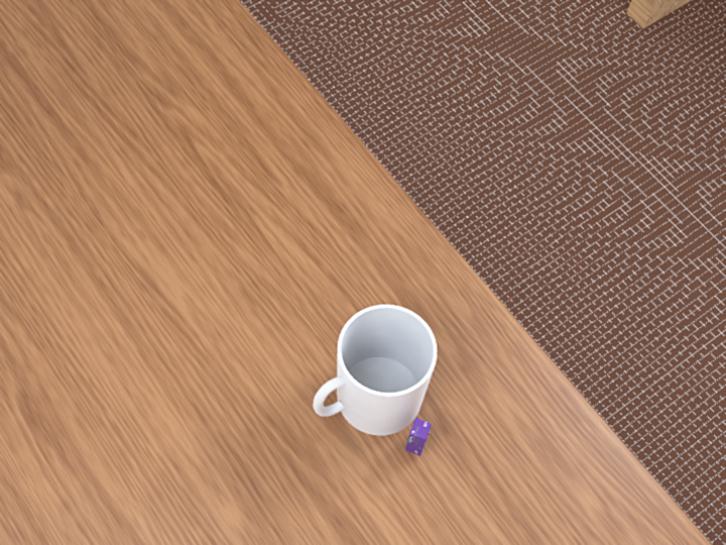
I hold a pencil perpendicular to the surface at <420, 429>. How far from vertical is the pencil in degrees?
About 0 deg
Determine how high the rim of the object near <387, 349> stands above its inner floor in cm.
About 11.8cm
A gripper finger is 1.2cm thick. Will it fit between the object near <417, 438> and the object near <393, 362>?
No
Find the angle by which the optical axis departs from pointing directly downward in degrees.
About 28 deg
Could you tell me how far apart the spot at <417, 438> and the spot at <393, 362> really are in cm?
About 11.4cm
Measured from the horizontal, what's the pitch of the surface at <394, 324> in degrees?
About 89 deg
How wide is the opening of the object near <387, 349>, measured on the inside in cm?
About 9.1cm
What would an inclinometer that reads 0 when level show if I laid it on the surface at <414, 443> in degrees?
About 90 deg
